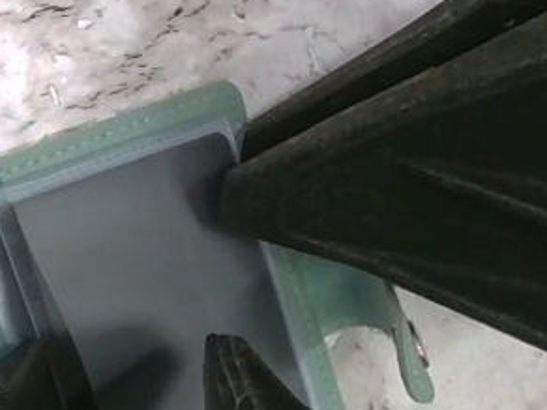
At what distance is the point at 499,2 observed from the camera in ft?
0.490

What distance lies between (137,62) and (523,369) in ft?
0.482

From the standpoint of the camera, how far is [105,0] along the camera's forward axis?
0.530 ft

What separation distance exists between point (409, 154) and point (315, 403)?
73mm

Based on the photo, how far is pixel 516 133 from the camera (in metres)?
0.138

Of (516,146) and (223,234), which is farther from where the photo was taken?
(223,234)

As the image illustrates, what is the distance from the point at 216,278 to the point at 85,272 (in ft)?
0.101

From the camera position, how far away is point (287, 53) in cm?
19.1

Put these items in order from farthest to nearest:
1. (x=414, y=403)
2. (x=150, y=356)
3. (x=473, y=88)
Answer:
(x=414, y=403) > (x=150, y=356) > (x=473, y=88)

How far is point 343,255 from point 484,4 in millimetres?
51

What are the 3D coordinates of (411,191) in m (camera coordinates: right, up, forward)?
(0.024, 0.002, 0.149)

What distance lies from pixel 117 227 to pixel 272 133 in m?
0.037

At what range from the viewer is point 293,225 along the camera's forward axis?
157mm

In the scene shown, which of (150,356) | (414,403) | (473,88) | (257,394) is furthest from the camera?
(414,403)

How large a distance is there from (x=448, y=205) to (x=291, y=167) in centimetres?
2.8

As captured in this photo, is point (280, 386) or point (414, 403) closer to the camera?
point (280, 386)

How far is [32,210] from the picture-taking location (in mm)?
149

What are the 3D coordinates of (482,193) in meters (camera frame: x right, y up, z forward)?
(0.034, 0.002, 0.141)

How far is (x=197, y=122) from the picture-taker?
17.4 cm

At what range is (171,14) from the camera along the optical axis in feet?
0.562

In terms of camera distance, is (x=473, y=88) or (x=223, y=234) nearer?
(x=473, y=88)

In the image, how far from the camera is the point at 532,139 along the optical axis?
0.138 meters

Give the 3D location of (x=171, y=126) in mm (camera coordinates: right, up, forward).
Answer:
(-22, 16, 170)
